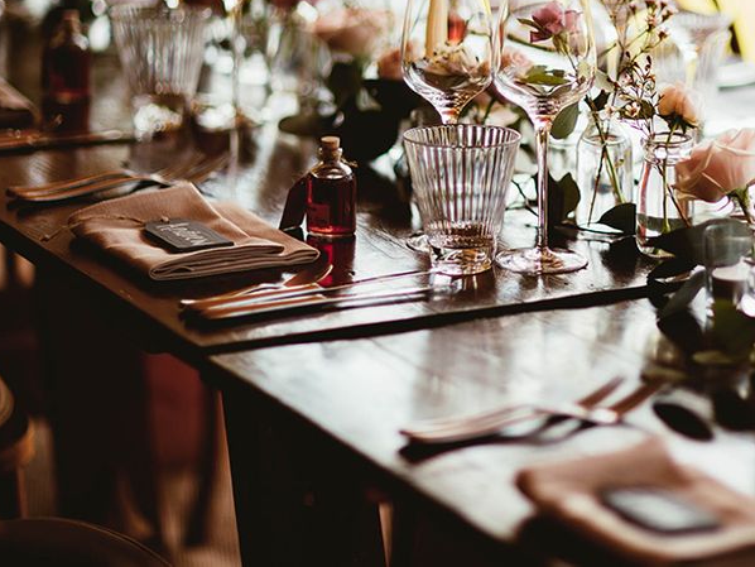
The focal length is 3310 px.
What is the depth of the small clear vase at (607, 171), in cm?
272.9
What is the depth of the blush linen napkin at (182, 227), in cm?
265.8
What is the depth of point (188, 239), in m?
2.648
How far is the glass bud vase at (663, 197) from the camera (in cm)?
265.6
